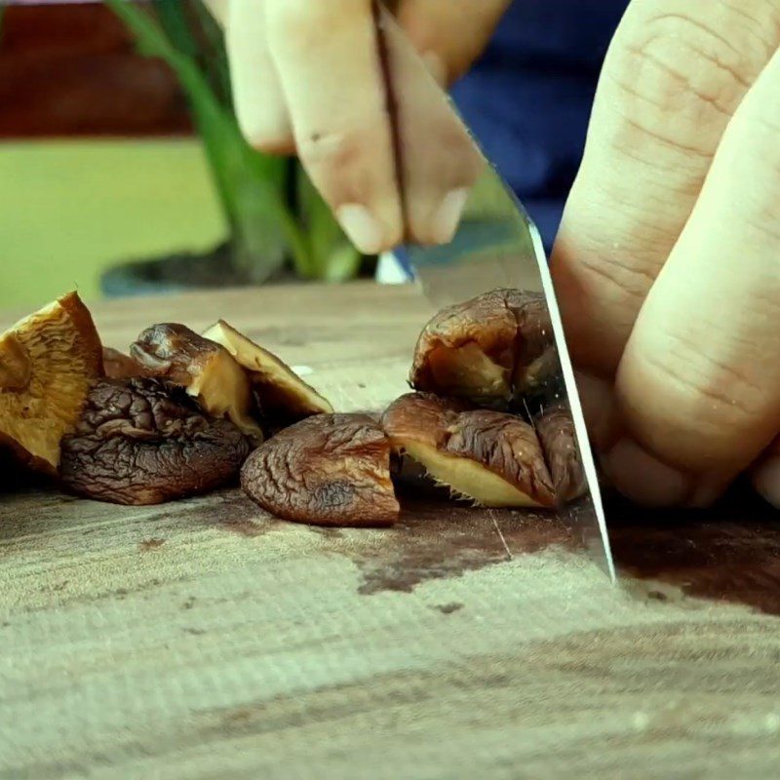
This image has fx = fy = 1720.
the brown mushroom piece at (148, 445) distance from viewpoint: 32 cm.
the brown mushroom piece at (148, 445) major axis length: 3 cm.
